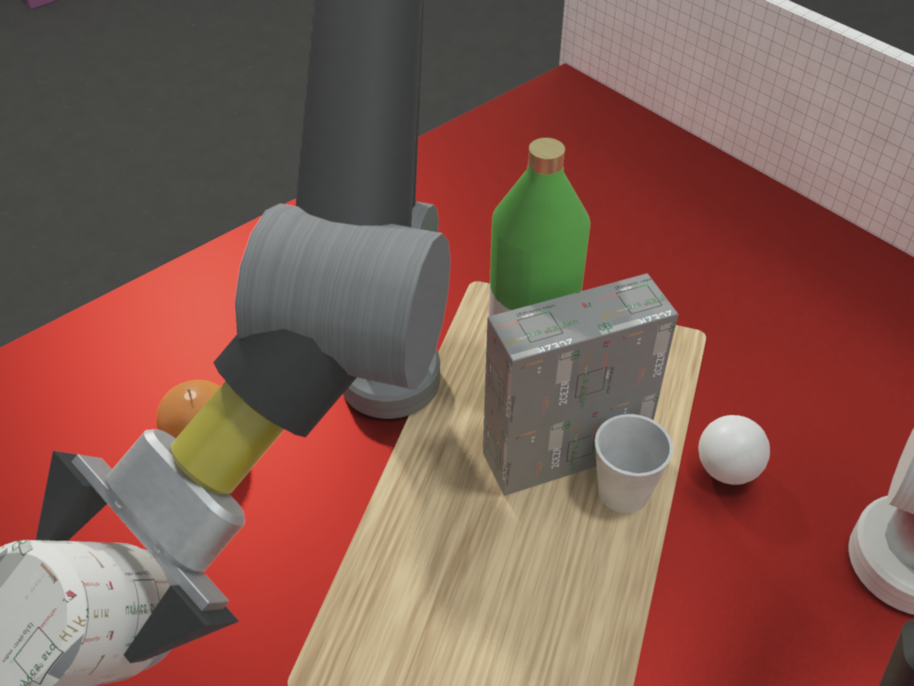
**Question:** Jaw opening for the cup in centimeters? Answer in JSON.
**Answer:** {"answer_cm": 7.2}

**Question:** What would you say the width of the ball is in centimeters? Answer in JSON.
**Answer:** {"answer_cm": 6.4}

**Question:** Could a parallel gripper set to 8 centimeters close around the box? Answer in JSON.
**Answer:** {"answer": false}

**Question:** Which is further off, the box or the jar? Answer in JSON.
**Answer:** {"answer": "box"}

